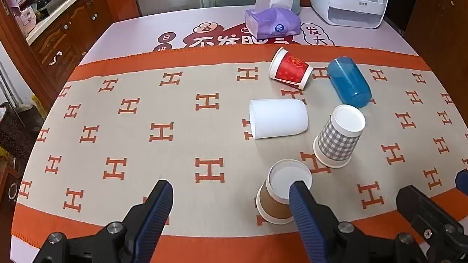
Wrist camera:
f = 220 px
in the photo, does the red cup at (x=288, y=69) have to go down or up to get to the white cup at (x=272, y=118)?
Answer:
Down.
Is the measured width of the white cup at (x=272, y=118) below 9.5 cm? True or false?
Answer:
True.
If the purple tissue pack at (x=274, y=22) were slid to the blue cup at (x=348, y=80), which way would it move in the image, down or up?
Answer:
Down.
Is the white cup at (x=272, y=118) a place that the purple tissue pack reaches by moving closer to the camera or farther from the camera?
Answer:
Closer.
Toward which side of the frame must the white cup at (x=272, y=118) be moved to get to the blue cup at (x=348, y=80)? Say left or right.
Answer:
Right.
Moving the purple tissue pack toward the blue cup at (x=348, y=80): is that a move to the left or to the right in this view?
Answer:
Right.
